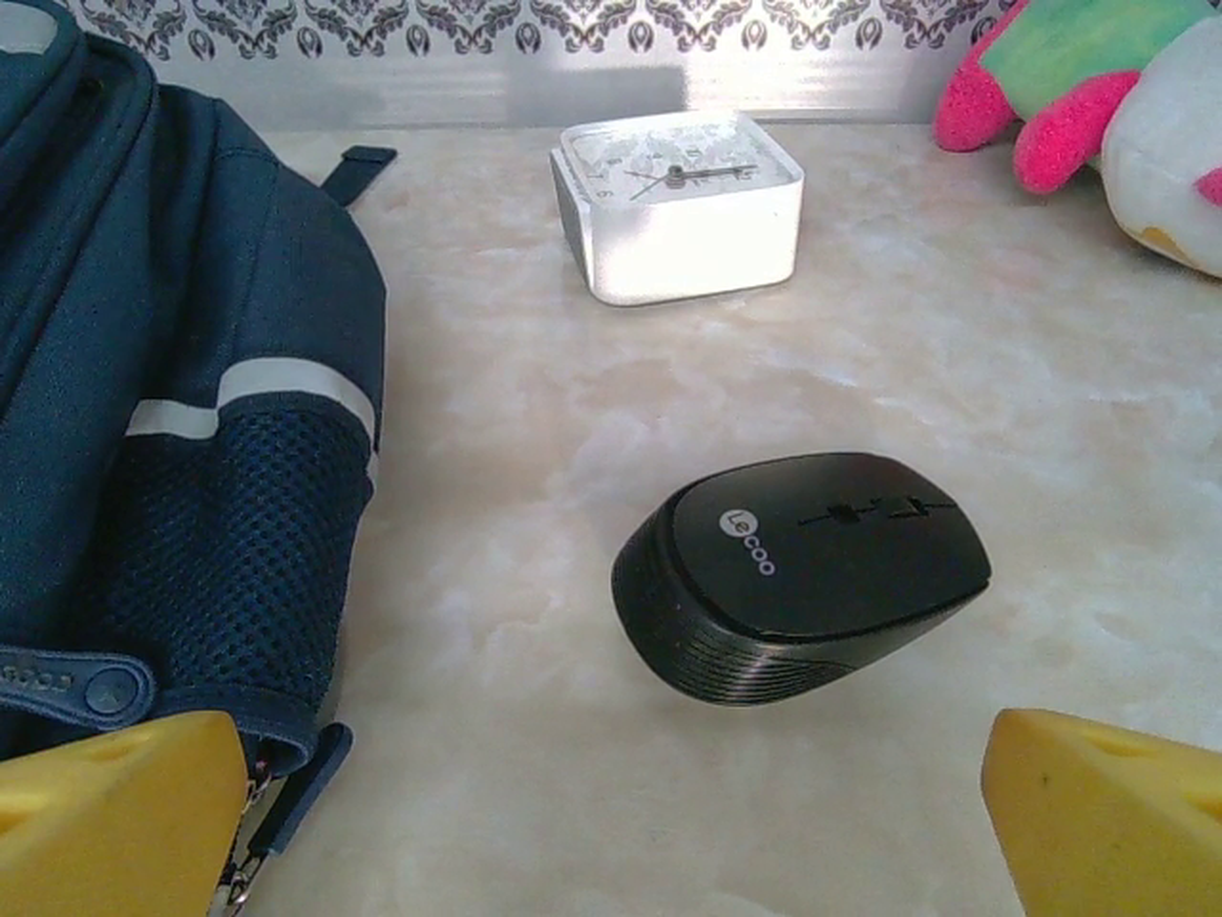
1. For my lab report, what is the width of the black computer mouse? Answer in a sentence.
I'd say 5.7 centimetres.
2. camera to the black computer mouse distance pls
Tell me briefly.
Approximately 17.4 centimetres.
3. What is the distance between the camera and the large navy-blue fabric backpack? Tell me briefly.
Roughly 19.9 centimetres from the viewpoint.
